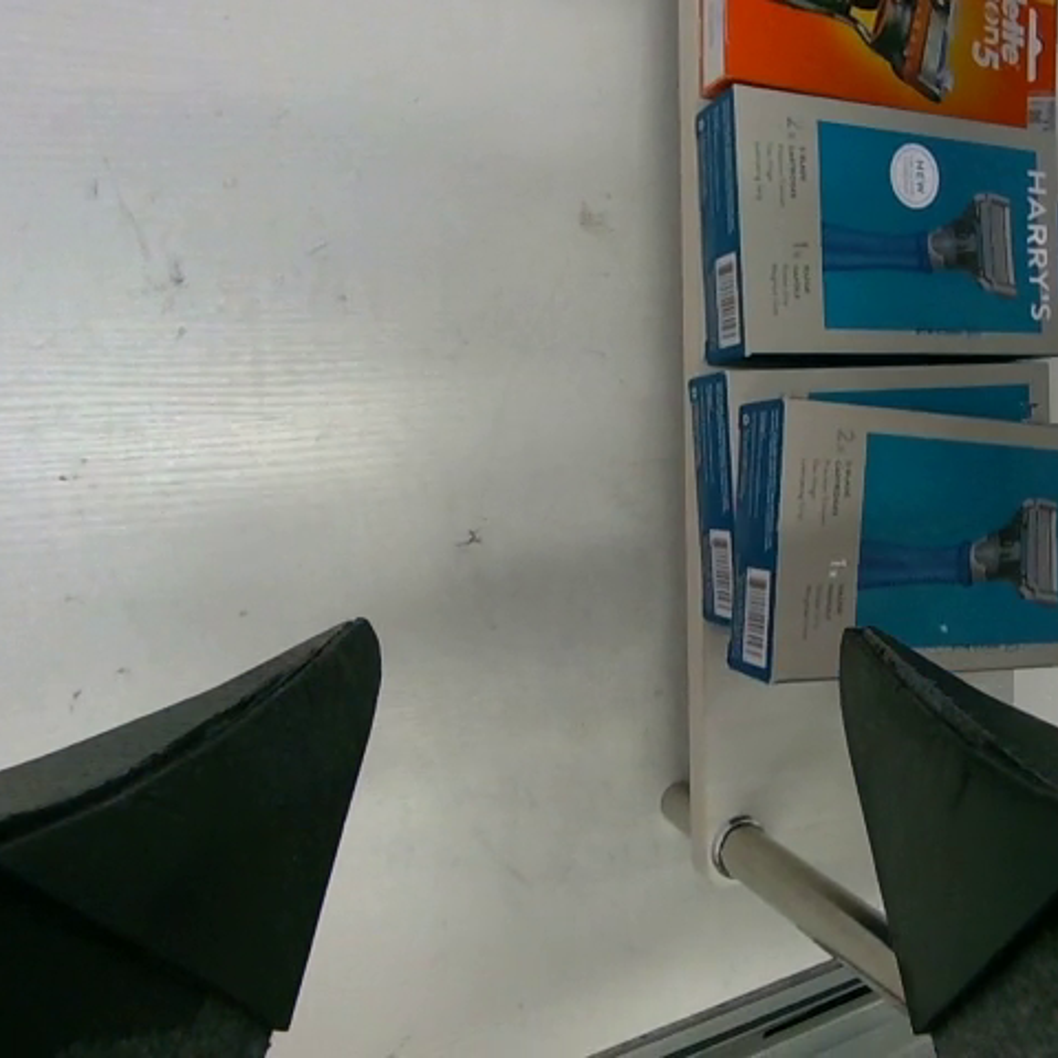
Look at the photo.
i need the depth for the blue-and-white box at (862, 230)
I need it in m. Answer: The camera is 0.385m from the blue-and-white box at (862, 230).
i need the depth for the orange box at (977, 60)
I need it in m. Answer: The camera is 0.420m from the orange box at (977, 60).
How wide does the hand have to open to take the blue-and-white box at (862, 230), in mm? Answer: Somewhere near 111mm.
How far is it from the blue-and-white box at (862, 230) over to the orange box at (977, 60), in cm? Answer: I'd say 12.2cm.
